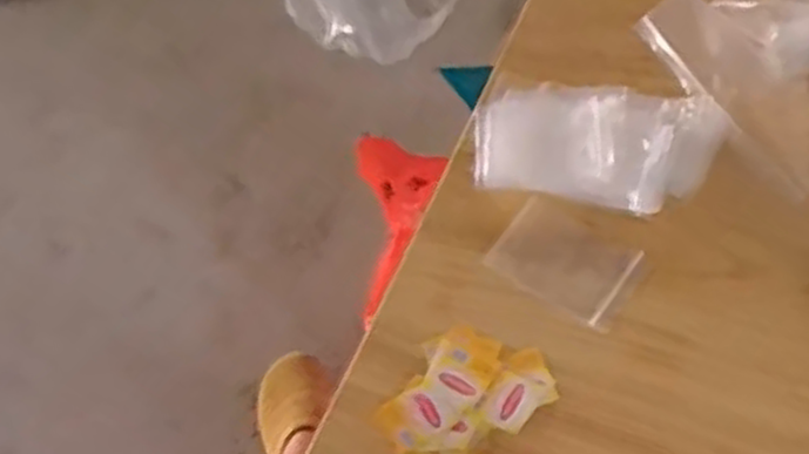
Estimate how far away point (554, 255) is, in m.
0.634
